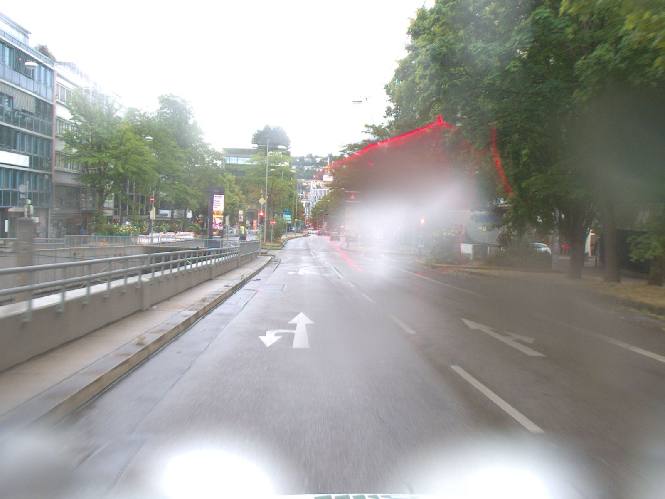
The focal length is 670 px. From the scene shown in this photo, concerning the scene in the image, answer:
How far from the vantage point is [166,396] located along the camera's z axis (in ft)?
20.6

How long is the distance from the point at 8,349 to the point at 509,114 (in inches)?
821

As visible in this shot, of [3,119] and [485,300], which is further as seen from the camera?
[3,119]

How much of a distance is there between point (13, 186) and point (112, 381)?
2090 inches

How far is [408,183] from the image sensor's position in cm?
4547

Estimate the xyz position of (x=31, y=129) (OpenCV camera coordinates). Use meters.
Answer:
(-25.76, -9.81, 57.46)

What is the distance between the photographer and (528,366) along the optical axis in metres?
8.33

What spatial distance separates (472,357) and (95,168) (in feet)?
235

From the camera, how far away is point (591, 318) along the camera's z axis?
1425 centimetres

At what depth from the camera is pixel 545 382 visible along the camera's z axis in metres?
7.40

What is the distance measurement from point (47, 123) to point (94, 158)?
19.8 feet

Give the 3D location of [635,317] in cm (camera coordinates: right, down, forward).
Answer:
(658, 141, 1456)

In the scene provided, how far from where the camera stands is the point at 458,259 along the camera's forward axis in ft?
141

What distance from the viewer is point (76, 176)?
71.2m

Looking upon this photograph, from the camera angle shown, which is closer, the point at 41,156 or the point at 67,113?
the point at 41,156

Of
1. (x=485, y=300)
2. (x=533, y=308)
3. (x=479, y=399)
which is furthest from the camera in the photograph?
(x=485, y=300)

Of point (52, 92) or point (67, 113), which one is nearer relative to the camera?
point (52, 92)

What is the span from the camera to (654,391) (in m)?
7.15

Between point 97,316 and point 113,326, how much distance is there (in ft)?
1.16

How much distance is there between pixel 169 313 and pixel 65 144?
2111 inches

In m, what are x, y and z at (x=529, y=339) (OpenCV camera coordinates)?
(3.13, 1.37, 10.70)

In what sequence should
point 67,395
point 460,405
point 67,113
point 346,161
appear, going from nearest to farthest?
point 67,395 → point 460,405 → point 67,113 → point 346,161

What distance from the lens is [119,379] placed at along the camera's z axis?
717 centimetres
